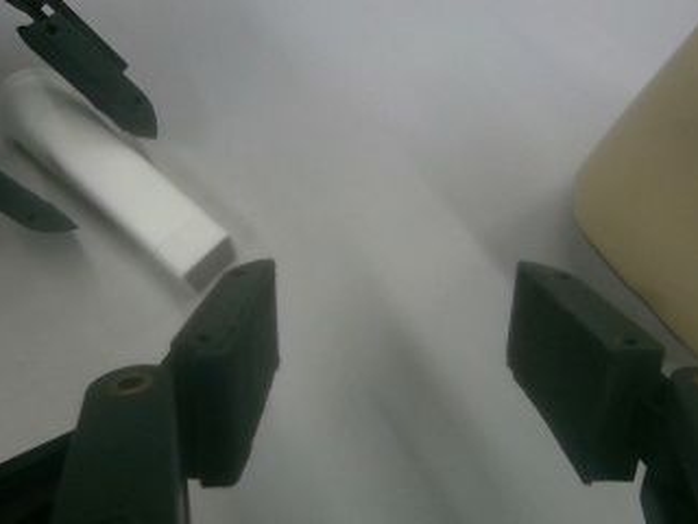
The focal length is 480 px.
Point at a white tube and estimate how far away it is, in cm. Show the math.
Position in the image: (42, 114)
Edge pixels: (92, 197), (134, 153)
Span in the image = sqrt((134 - 92)^2 + (197 - 153)^2) = 61 px
Actual span ≈ 1.9 cm
Depth = focal length * actual span / span in the image = 480 * 1.9 / 61 = 15.0 cm
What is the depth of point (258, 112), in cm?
18.2
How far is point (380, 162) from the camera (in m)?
0.176
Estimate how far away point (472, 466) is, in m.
0.138
